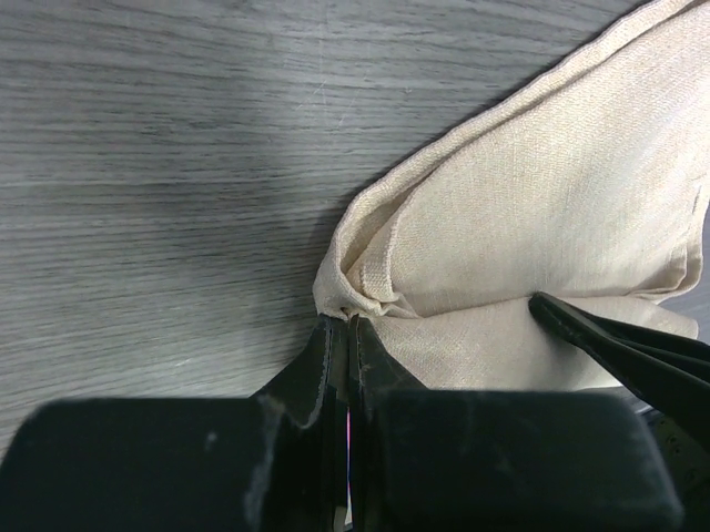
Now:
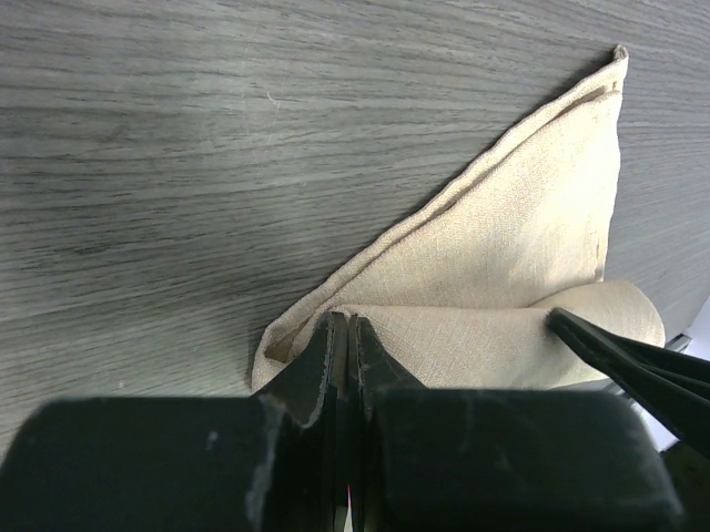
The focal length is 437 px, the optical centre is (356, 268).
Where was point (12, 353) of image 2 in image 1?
[124, 218]
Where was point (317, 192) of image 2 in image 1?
[422, 101]
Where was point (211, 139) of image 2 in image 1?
[329, 22]
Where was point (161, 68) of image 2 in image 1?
out of view
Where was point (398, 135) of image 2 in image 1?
[512, 51]
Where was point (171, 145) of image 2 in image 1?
[291, 23]
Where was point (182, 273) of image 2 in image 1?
[282, 165]
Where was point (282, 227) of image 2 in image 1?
[382, 134]
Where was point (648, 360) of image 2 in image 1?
moved
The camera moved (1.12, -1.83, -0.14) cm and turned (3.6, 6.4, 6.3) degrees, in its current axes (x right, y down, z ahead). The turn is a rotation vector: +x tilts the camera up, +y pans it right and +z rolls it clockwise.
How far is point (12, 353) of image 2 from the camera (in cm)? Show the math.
Match in image 1: (124, 218)
Lens distortion: small
With the camera's turn undone = (124, 218) rotated by (-3.6, -6.4, -6.3) degrees = (55, 273)
Disparity in y = 273 - 353 = -80 px
Pixels from centre = 273 - 268 = 5 px
Depth = (focal length * move down - pixels from centre * move ahead) / disparity = (437 * (-1.83) - 5 * (-0.14)) / (-80) = (-799.71 - (-0.7)) / (-80) = -799.01 / (-80) = 10.0 cm
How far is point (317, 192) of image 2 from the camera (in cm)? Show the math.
Match in image 1: (422, 101)
Lens distortion: small
With the camera's turn undone = (422, 101) rotated by (-3.6, -6.4, -6.3) degrees = (355, 130)
Disparity in y = 130 - 192 = -62 px
Pixels from centre = 130 - 268 = -138 px
Depth = (focal length * move down - pixels from centre * move ahead) / disparity = (437 * (-1.83) - (-138) * (-0.14)) / (-62) = (-799.71 - 19.32) / (-62) = -819.03 / (-62) = 13.2 cm
